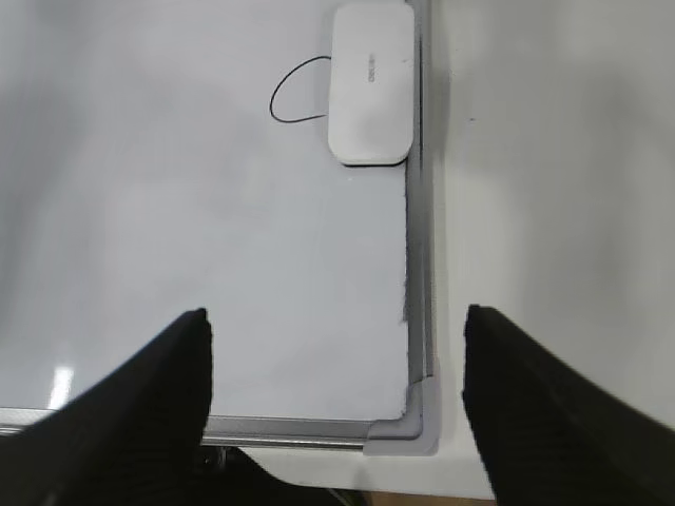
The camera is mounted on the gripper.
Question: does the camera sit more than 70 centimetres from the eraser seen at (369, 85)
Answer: no

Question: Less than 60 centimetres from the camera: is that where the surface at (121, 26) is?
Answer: yes

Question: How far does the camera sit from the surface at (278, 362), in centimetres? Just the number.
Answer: 35.9

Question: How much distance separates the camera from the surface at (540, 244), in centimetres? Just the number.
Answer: 37.3

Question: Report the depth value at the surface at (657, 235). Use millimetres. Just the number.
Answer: 367

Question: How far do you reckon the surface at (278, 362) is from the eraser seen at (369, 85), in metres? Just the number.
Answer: 0.210

